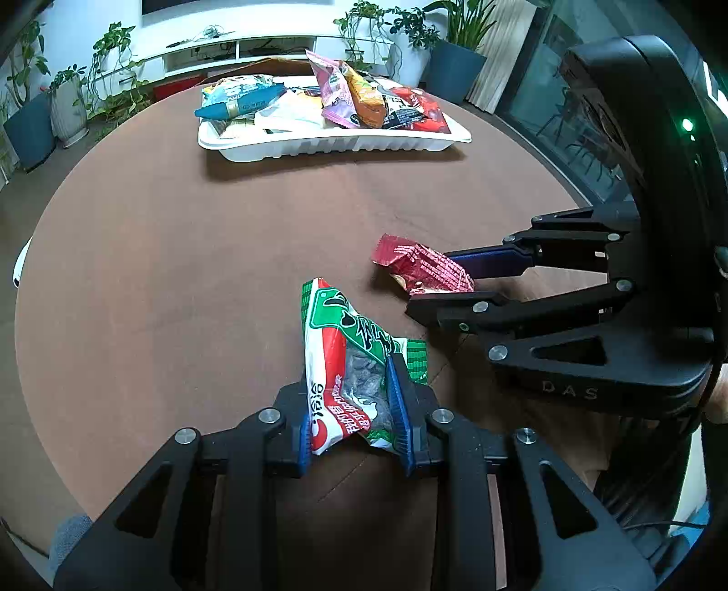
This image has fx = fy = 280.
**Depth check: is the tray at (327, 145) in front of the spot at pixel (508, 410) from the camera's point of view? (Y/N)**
N

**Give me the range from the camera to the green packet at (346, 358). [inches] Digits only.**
4.1

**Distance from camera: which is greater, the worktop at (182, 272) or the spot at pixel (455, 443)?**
worktop at (182, 272)

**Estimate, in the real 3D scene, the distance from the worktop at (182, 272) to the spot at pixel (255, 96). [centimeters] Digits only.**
16.1

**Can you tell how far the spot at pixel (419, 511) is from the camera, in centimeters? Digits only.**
9.9

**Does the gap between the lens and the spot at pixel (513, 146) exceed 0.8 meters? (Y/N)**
N

